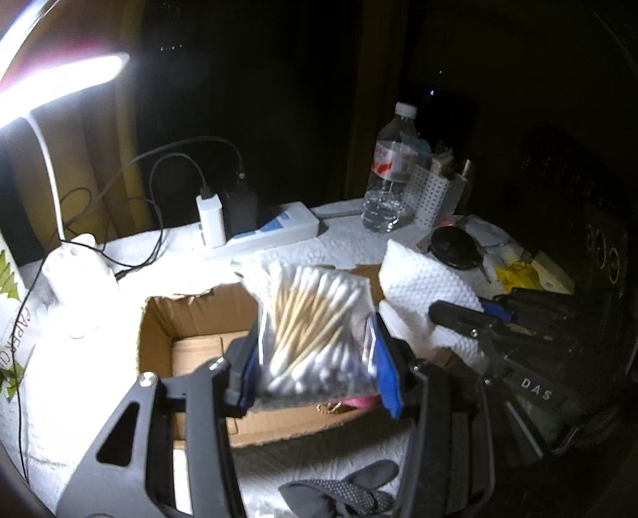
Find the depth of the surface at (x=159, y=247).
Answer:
30.3 cm or so.
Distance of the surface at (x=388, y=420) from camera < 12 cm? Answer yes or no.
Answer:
no
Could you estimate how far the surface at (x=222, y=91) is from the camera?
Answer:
The surface at (x=222, y=91) sits about 38.9 cm away.
